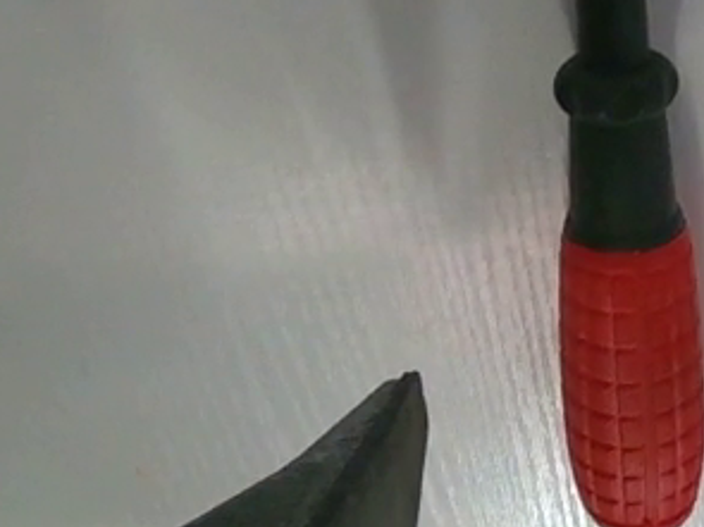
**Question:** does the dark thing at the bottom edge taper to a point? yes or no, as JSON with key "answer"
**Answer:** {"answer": "yes"}

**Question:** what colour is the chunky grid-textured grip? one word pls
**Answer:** Red

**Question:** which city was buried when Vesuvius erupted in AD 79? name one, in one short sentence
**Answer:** Pompeii was buried by the eruption of Vesuvius in AD 79.

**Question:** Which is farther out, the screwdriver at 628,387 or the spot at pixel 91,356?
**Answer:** The spot at pixel 91,356

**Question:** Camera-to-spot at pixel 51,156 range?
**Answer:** 174 mm

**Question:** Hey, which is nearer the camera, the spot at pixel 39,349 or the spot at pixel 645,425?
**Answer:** The spot at pixel 645,425

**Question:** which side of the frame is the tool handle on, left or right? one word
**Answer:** Right

